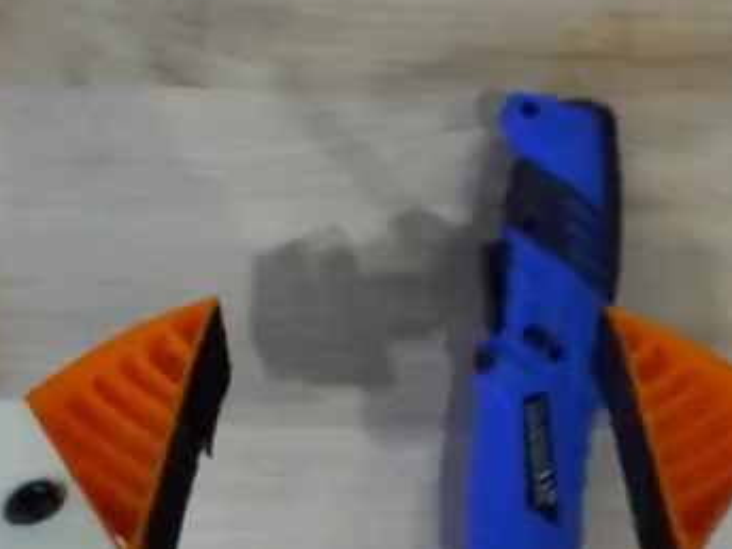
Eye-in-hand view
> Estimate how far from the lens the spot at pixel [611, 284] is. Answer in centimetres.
29.7 centimetres
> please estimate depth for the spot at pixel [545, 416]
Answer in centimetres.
28.9 centimetres
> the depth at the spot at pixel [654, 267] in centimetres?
32.7 centimetres
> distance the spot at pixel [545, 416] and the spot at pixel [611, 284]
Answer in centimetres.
5.7 centimetres
